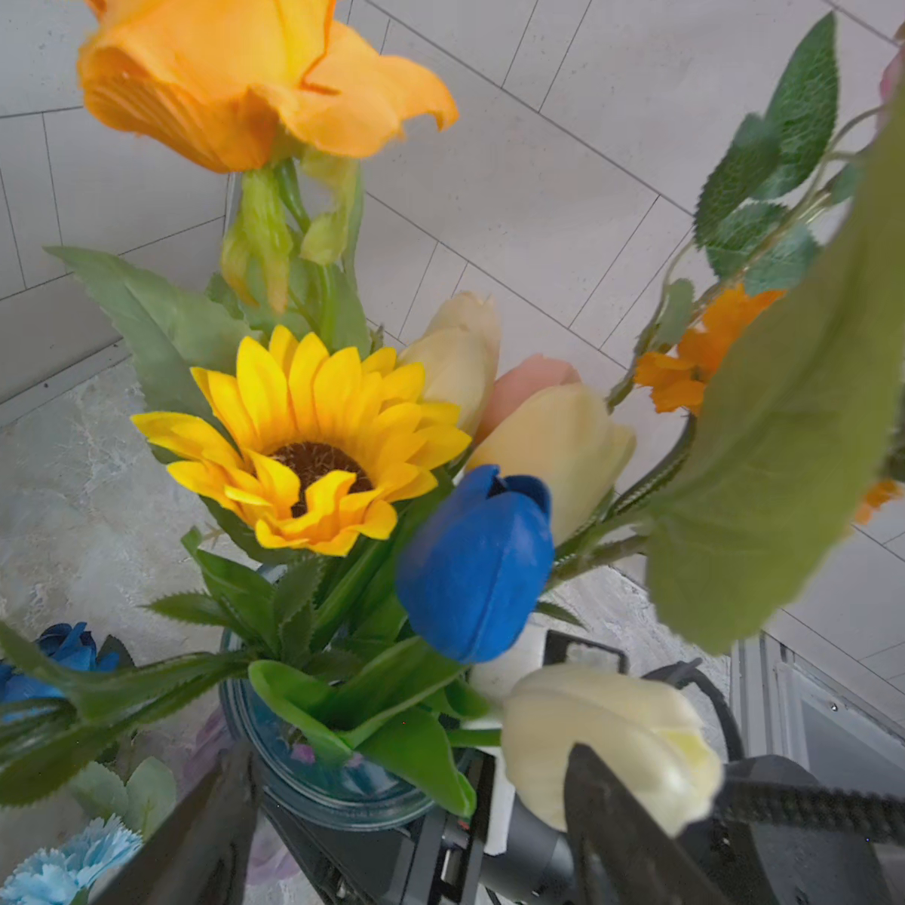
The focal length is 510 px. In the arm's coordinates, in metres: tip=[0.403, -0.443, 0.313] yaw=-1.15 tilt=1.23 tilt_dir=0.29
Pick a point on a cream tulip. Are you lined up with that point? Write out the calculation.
Cream tulip: at (610, 736)
Spot straight below the gripper: (246, 892)
Error right in the image ≈ 0.035 m
Error up in the image ≈ 0.003 m
Image right, in the arm's axes = (cos(yaw), sin(yaw)) = (cos(-1.15), sin(-1.15)) = (0.408, -0.913)
Image up, in the arm's axes = (-sin(yaw), cos(yaw)) = (0.913, 0.408)
Move = error right · image right + error up · image up = 0.035 · (0.408, -0.913) + 0.003 · (0.913, 0.408) = (0.017, -0.031) m
New position = tip + move = (0.403, -0.443) + (0.017, -0.031) = (0.420, -0.474) m
Distance to move = √(0.017² + (-0.031)²) = 0.035 m
Lined up (within 0.02 m)? 0.035 ≥ 0.02, so no
